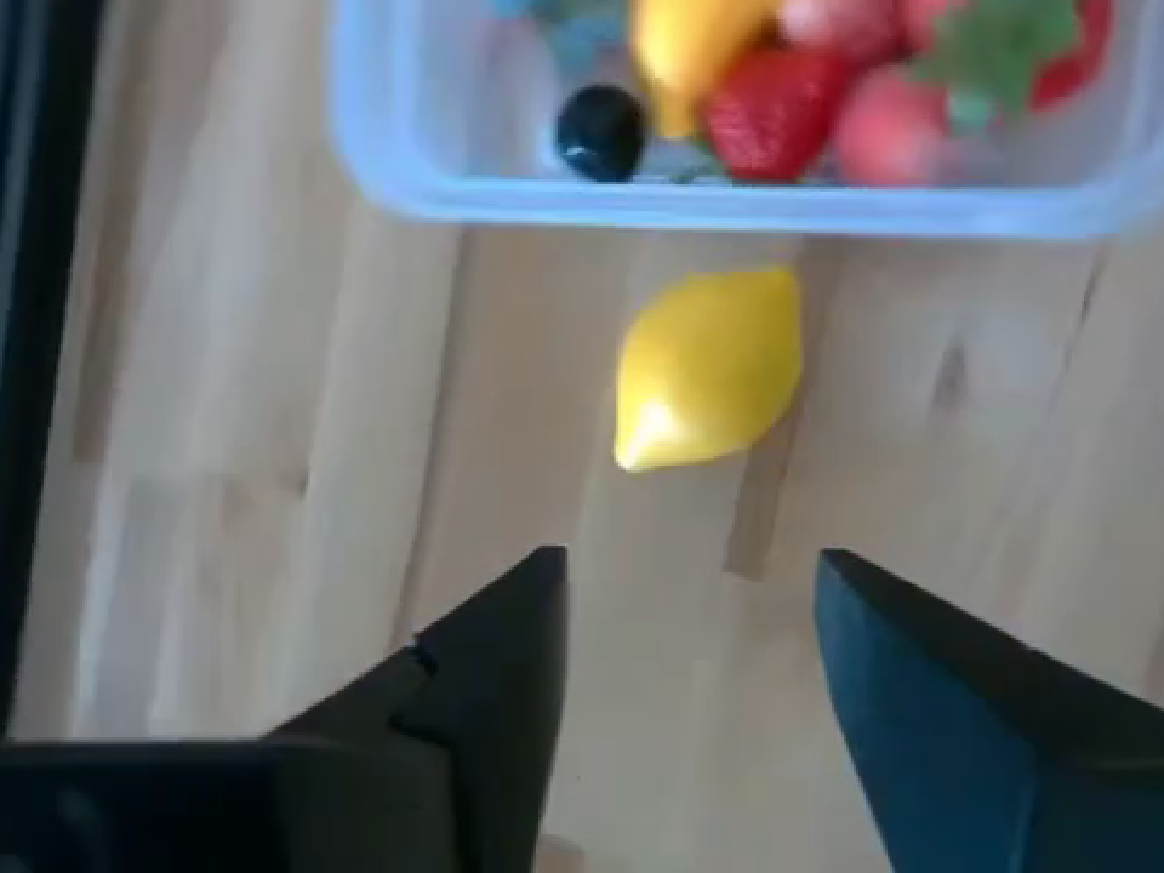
Prompt: How far off is the red strawberry seen at (769, 112) from whoever took this picture in centimetres? Number only.
Response: 18.9

Prompt: width of the yellow toy lemon seen at (709, 372) in centimetres? Number only.
Response: 4.9

Prompt: What is the direct line distance between the red strawberry seen at (769, 112) and the small yellow toy banana seen at (694, 35) in centimetres? Number only.
Response: 2.6

